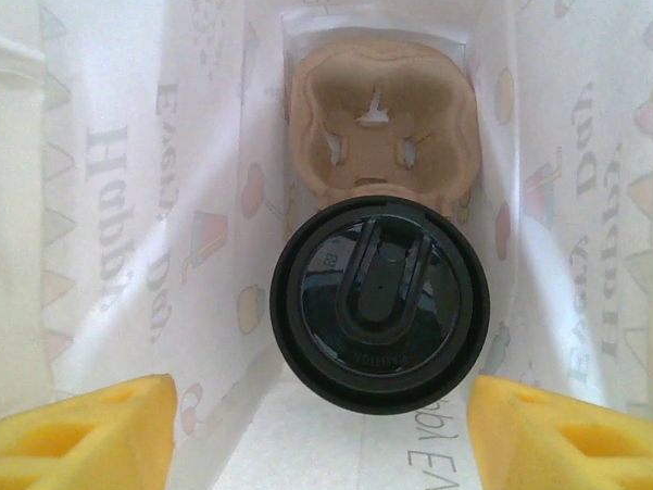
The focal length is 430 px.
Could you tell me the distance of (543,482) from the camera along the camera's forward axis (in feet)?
0.213

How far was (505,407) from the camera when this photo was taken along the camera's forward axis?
0.253 ft

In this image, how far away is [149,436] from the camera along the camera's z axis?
8.0cm

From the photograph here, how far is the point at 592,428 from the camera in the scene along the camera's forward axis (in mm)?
71

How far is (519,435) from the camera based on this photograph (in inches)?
2.84

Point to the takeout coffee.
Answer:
(378,302)

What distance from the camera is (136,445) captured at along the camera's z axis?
7.4 centimetres

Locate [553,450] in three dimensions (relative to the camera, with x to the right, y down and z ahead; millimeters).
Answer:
(33, 30, 63)

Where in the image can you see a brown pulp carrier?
(385, 99)

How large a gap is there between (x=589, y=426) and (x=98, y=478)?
0.078 metres

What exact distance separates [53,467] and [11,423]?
0.018 m

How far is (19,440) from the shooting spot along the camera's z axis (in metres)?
0.066

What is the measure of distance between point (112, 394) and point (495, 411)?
0.072m

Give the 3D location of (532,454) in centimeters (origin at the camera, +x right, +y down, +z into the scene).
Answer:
(3.3, 3.3, 6.8)

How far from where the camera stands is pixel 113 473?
0.220 ft
